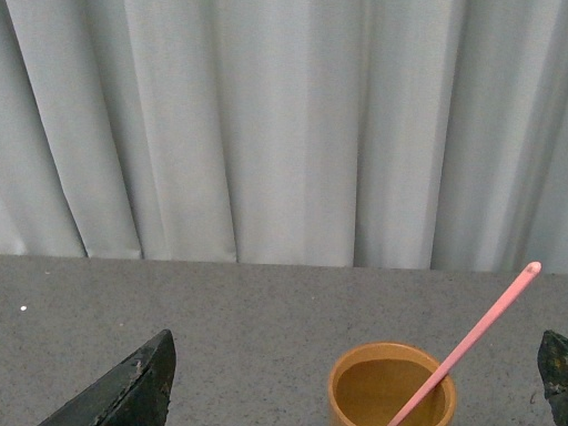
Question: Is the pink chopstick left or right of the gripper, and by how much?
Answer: Maybe 11.6cm right.

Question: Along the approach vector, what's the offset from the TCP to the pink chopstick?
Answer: Something like 13.3cm.

